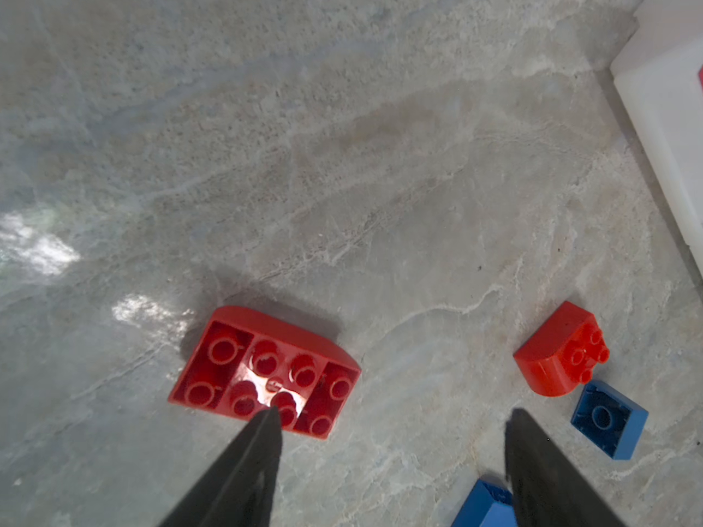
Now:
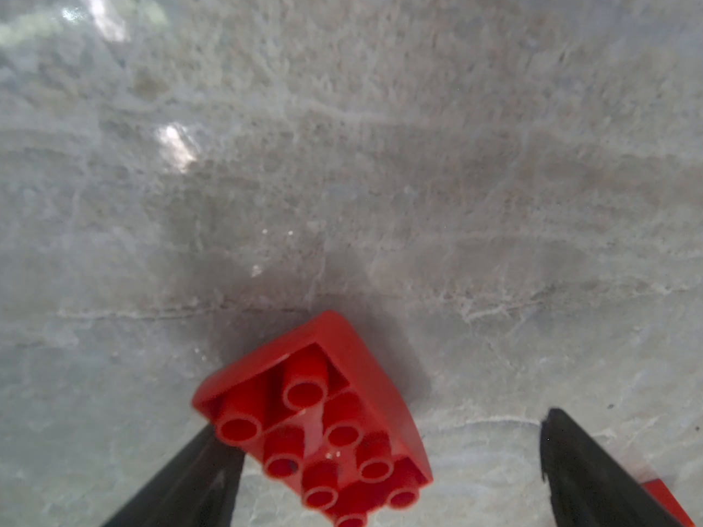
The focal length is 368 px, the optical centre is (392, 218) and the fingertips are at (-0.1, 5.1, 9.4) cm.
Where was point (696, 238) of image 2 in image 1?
[441, 136]
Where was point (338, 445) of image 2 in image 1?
[268, 374]
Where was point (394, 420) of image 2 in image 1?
[312, 347]
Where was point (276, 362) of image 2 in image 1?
[200, 345]
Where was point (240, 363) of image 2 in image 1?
[187, 362]
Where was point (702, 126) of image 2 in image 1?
[388, 79]
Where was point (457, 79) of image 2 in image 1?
[226, 137]
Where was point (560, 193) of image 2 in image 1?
[333, 160]
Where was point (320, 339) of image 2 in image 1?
[217, 317]
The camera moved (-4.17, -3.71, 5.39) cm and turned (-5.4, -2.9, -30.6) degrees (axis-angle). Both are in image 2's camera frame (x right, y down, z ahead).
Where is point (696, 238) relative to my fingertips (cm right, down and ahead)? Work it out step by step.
In image 1: (441, 136)
Lens distortion: small
With the camera's turn undone = (441, 136) rotated by (5.4, 2.9, 30.6) degrees = (506, 142)
Disparity in x = 506 - 696 = -190 px
Pixels from centre = 506 - 392 = 114 px
Depth = (focal length * move right - pixels from centre * move ahead) / disparity = (368 * (-4.17) - 114 * 5.39) / (-190) = (-1534.56 - 614.46) / (-190) = -2149.02 / (-190) = 11.3 cm
Right of the camera = (x - centre x) * depth / focal length = (696 - 392) * 11.3 / 368 = 9.3 cm
Down from the camera = (y - centre y) * depth / focal length = (238 - 218) * 11.3 / 368 = 0.6 cm
From the fingertips = (right, down, depth) - fingertips = (9.3, 0.6, 11.3) - (-0.1, 5.1, 9.4) = (9.4, -4.5, 1.9) cm
Between the fingers? no
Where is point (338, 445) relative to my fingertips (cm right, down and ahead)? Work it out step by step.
In image 1: (268, 374)
Lens distortion: small
With the camera's turn undone = (268, 374) rotated by (5.4, 2.9, 30.6) degrees = (240, 258)
Disparity in y = 258 - 445 = -187 px
Pixels from centre = 258 - 218 = 40 px
Depth = (focal length * move down - pixels from centre * move ahead) / disparity = (368 * (-3.71) - 40 * 5.39) / (-187) = (-1365.28 - 215.6) / (-187) = -1580.88 / (-187) = 8.5 cm
Right of the camera: about -1.3 cm
Down from the camera: about 4.9 cm
From the fingertips = (right, down, depth) - fingertips = (-1.3, 4.9, 8.5) - (-0.1, 5.1, 9.4) = (-1.2, -0.2, -0.9) cm
Between the fingers? yes
